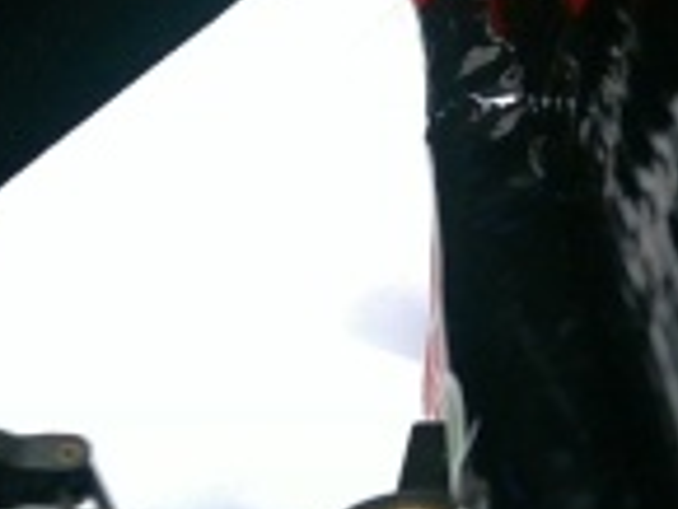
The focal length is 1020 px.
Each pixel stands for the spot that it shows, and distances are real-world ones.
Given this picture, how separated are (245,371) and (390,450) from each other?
79mm

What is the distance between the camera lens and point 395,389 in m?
0.352

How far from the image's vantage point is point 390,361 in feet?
1.191

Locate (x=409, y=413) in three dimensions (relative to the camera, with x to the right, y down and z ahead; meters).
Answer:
(0.024, 0.053, 0.342)

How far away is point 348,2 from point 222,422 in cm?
30.4

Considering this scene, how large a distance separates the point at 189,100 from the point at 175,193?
8.8cm

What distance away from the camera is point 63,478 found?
0.247m

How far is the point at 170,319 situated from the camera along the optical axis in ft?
1.422

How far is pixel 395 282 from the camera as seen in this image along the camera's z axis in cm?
39.4

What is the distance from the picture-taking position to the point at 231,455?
0.361 meters

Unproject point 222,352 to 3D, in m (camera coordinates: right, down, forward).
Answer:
(-0.042, 0.038, 0.405)

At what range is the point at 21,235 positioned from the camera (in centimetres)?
53.3

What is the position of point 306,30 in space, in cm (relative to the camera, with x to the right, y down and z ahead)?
(-1.5, -12.4, 58.8)

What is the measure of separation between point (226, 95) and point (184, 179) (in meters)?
0.071

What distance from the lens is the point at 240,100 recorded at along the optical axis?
556mm

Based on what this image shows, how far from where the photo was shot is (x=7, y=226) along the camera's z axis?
0.543 metres
